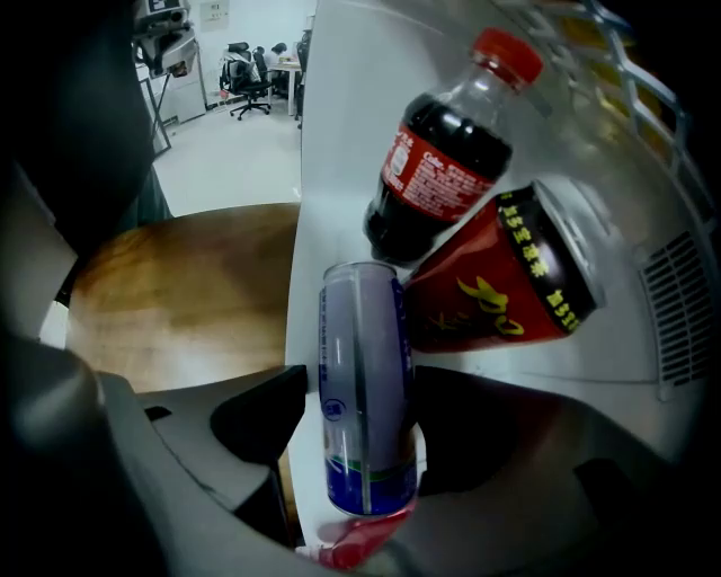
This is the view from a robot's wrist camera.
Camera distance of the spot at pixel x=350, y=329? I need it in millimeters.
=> 76 millimeters
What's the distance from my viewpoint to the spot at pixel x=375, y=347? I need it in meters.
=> 0.073 meters
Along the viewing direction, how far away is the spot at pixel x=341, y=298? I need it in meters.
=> 0.082 meters
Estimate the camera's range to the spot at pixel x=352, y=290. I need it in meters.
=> 0.082 meters
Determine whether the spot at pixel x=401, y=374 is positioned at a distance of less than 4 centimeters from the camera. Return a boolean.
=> false
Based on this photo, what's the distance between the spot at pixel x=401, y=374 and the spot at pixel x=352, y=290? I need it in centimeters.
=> 4.8 centimeters
